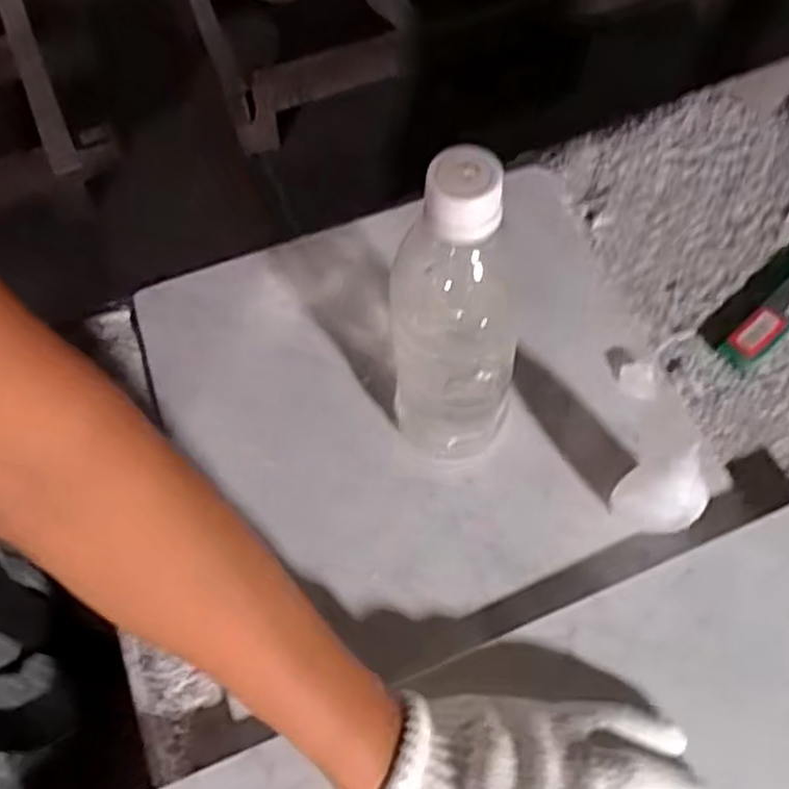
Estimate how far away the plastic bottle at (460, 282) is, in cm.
40.5
